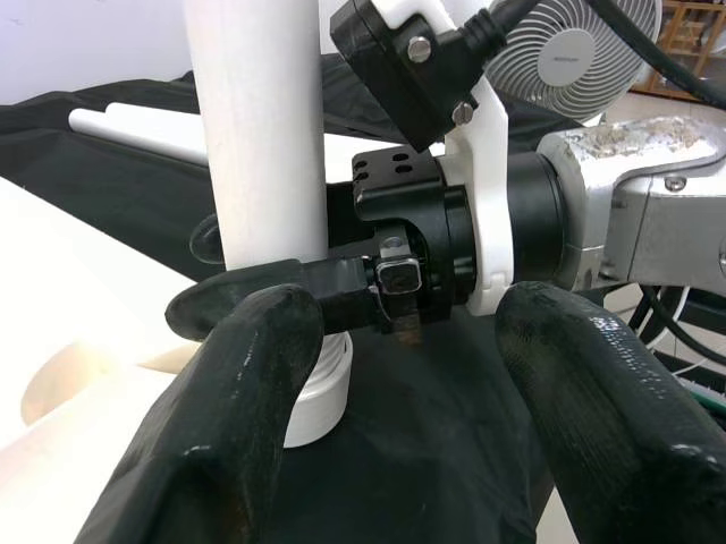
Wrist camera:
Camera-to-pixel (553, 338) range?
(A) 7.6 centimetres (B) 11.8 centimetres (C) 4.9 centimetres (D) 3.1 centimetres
(A)
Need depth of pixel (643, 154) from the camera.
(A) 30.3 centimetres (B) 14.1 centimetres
(B)
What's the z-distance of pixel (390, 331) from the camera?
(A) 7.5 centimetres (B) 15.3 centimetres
(B)
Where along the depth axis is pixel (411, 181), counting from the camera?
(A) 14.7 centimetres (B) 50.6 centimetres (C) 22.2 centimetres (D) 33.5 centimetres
(A)
